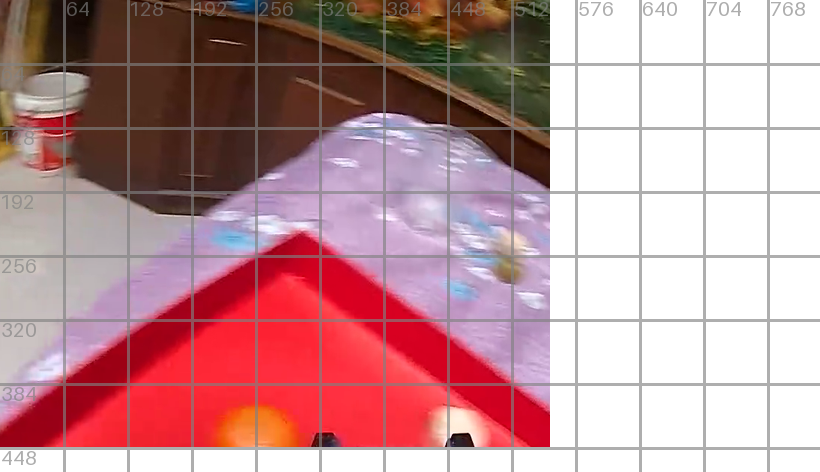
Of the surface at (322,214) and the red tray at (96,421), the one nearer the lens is the red tray at (96,421).
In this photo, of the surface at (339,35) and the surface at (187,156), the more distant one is the surface at (187,156).
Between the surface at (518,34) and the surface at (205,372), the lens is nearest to the surface at (205,372).
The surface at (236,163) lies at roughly 160.7 cm from the camera.
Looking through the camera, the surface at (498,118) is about 113.7 cm away.
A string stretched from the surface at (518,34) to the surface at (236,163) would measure 99.3 cm.
